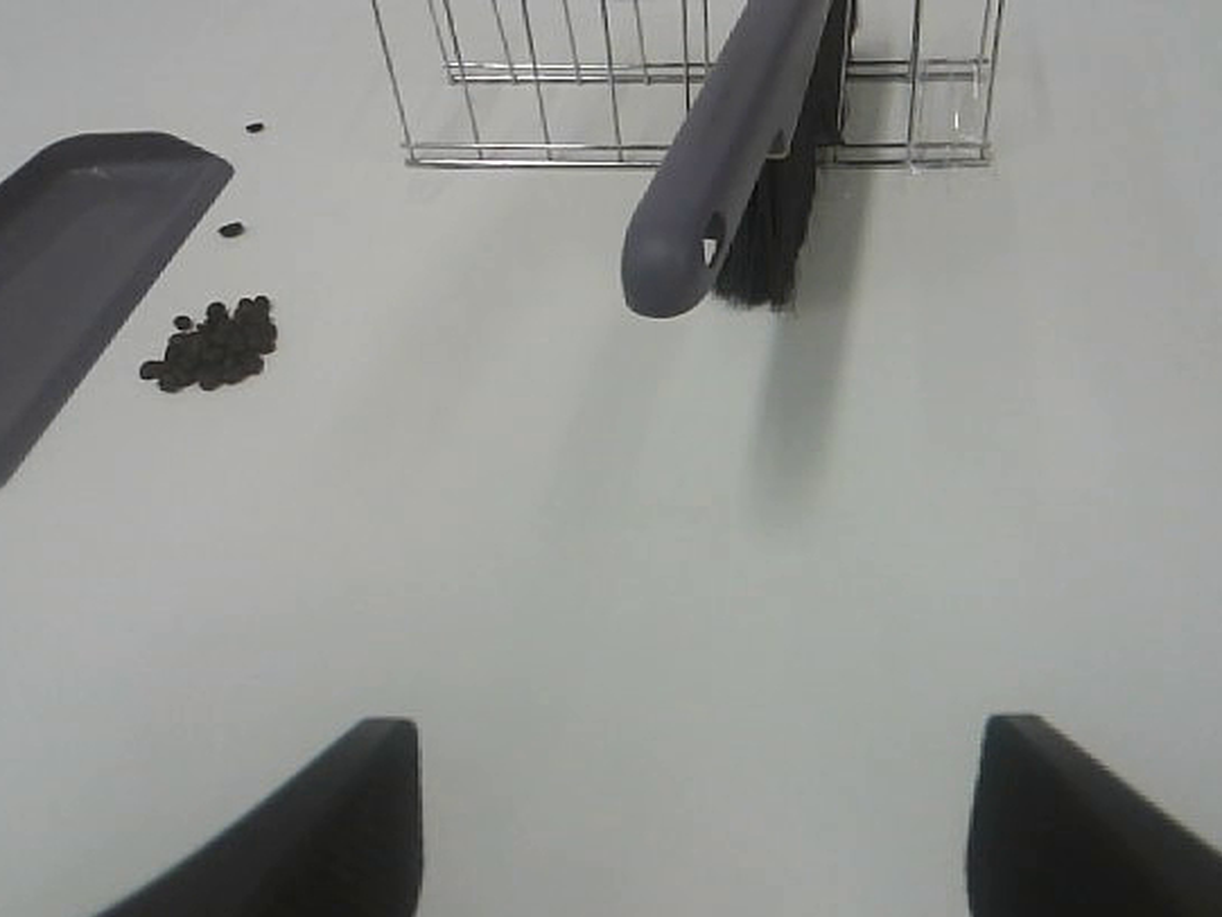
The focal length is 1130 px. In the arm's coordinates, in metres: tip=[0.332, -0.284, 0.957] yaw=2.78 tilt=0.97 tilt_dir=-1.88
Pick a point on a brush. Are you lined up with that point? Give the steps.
Brush: pixel (739, 147)
Where the gripper would land, going straight down: below the image
Gap right in the image ≈ 0.010 m
Gap up in the image ≈ 0.256 m
Image right, in the arm's axes = (cos(yaw), sin(yaw)) = (cos(2.78), sin(2.78)) = (-0.935, 0.354)
Image up, in the arm's axes = (-sin(yaw), cos(yaw)) = (-0.354, -0.935)
Move = gap right * image right + gap up * image up = 0.010 * (-0.935, 0.354) + 0.256 * (-0.354, -0.935) = (-0.100, -0.236) m
Goal = tip + move = (0.332, -0.284) + (-0.100, -0.236) = (0.232, -0.520) m
Distance to move = sqrt((-0.100)^2 + (-0.236)^2) = 0.256 m
Lined up (within 0.02 m)? 0.256 >= 0.02, so no
